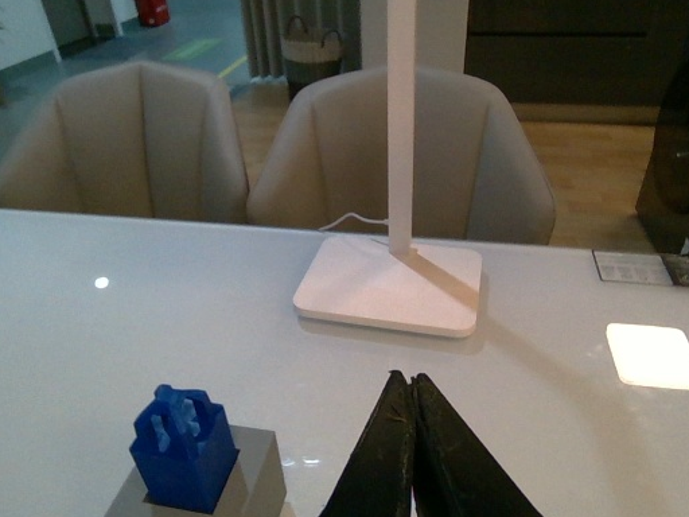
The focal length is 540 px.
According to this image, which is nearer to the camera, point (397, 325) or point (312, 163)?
point (397, 325)

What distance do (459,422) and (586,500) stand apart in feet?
1.43

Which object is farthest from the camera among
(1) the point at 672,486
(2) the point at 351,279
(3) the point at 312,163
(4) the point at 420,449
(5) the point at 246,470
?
(3) the point at 312,163

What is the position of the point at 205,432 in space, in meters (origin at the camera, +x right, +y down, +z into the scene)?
(-0.086, 0.108, 0.331)

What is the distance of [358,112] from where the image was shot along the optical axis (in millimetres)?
908

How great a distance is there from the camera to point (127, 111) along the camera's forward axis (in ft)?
3.31

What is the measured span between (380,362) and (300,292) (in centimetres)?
13.6

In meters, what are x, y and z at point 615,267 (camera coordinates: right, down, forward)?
(0.359, 0.012, 0.693)

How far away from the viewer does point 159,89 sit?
3.262ft

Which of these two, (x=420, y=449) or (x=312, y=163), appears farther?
(x=312, y=163)

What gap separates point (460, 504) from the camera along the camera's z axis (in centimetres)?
6.7

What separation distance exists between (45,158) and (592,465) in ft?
3.27

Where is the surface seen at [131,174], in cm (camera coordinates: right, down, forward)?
(-40.1, -15.8, 102.6)

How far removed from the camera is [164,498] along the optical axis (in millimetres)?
341

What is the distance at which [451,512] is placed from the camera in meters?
0.07

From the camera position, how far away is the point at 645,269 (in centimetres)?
68.8

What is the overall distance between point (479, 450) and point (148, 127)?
1041 millimetres

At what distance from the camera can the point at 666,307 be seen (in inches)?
25.03

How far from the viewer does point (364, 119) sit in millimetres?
911

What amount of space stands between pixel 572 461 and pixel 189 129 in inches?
31.97

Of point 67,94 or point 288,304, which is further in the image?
point 67,94

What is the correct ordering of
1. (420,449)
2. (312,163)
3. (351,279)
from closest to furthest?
(420,449) → (351,279) → (312,163)

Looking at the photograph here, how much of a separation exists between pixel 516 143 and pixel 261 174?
0.42m
